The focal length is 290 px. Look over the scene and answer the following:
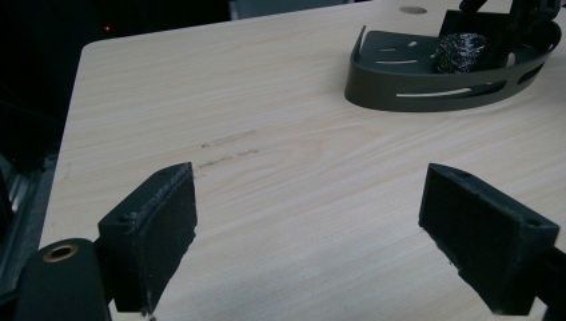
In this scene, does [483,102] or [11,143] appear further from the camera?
[11,143]

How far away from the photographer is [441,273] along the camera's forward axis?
0.175 meters

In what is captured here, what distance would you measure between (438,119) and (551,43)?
210mm

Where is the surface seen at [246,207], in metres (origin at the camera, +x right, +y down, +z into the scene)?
(-0.027, 0.035, 0.213)

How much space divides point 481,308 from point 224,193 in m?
0.177

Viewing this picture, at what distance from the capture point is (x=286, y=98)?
12.48 inches

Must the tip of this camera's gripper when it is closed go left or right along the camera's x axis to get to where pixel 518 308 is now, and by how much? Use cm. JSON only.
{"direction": "right", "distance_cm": 4.9}

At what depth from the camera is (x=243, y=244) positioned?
0.631 feet

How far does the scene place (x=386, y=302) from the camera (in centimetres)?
16.4

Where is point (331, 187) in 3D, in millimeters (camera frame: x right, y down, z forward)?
(38, 21, 225)

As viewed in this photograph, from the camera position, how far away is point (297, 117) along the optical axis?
11.47 inches

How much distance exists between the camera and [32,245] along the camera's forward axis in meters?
0.943

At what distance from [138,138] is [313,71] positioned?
0.213 m

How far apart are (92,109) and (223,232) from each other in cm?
22.4

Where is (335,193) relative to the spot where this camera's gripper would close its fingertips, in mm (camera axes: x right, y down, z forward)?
(31, 17, 108)

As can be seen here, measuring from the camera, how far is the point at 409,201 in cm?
21.4

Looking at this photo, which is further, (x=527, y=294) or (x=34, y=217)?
(x=34, y=217)

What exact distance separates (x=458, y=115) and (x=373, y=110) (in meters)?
0.084

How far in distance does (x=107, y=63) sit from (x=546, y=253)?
0.464 metres

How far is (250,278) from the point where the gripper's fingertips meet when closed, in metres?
0.094

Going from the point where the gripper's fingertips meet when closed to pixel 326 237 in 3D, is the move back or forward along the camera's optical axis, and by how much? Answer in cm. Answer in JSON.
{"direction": "forward", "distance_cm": 8.1}

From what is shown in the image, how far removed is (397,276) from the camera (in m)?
0.174

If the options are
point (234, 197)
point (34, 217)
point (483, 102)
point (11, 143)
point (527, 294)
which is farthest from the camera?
point (11, 143)

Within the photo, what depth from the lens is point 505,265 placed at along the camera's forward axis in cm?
7.1

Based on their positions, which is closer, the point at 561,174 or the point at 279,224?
the point at 279,224

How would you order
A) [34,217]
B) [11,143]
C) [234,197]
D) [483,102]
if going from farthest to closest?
1. [11,143]
2. [34,217]
3. [483,102]
4. [234,197]

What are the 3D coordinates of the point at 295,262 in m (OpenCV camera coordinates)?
(0.008, 0.064, 0.182)
